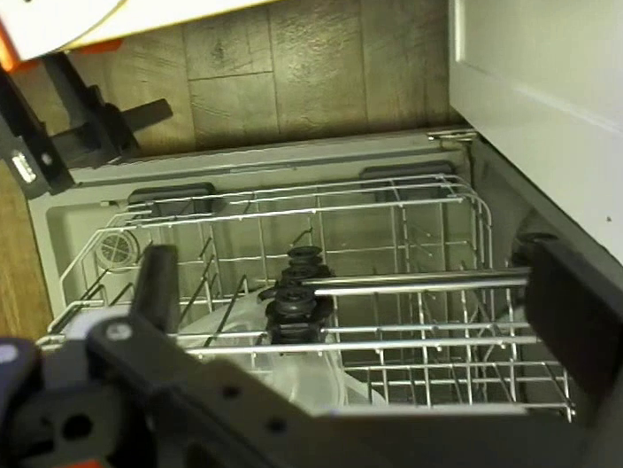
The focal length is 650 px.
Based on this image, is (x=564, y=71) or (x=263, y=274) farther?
(x=263, y=274)

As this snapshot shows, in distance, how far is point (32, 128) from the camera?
0.34 metres

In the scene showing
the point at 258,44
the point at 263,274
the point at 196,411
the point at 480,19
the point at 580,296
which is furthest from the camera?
the point at 258,44

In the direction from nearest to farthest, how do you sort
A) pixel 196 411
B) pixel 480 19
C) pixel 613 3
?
pixel 196 411
pixel 613 3
pixel 480 19

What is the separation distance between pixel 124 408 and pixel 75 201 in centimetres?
96.1

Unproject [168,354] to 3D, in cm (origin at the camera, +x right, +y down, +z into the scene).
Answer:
(-2.4, 2.0, 10.6)

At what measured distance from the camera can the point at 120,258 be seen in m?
1.04

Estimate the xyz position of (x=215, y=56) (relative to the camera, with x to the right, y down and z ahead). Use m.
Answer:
(-0.171, -0.316, 1.129)

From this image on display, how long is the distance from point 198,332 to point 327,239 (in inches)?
19.45

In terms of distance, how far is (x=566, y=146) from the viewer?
1.491ft

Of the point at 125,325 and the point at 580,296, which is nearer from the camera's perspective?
the point at 125,325

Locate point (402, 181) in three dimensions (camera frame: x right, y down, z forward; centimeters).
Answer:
(13.0, -7.8, 96.8)

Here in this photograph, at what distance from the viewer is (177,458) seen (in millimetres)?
96

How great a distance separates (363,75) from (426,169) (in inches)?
9.51

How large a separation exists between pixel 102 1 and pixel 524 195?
1.549 ft

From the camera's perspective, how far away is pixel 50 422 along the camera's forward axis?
0.355ft

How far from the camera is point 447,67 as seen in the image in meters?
1.10

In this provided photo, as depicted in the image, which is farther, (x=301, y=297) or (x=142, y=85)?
(x=142, y=85)

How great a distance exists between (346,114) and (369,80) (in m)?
0.07

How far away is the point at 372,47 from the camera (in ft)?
3.62

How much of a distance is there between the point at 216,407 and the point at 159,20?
0.989 ft

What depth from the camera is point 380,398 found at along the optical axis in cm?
64.8

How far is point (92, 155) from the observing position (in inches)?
16.48
